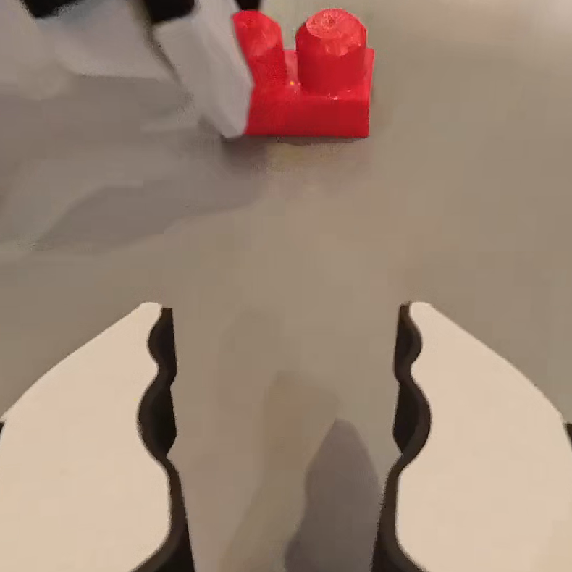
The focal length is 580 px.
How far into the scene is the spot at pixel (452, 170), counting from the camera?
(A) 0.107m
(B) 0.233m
B

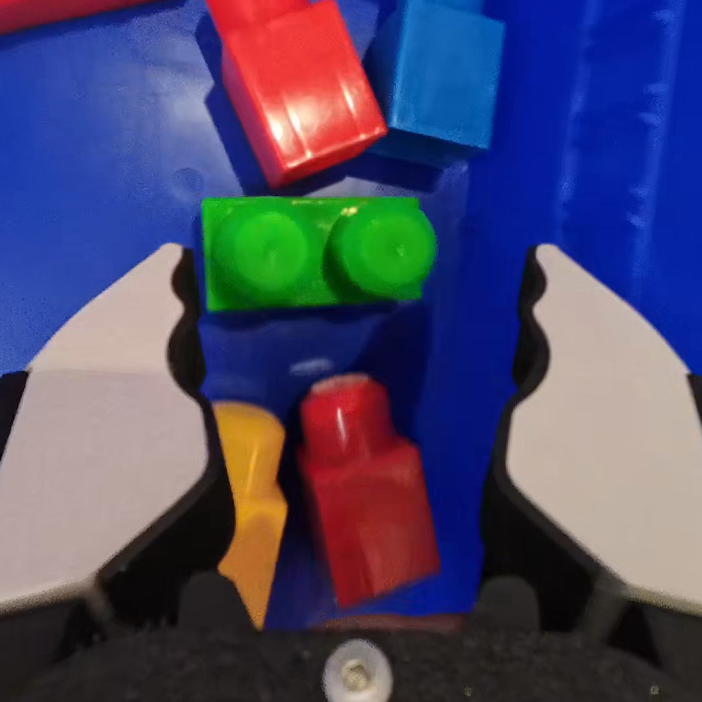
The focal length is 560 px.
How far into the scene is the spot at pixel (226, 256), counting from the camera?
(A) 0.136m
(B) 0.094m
A

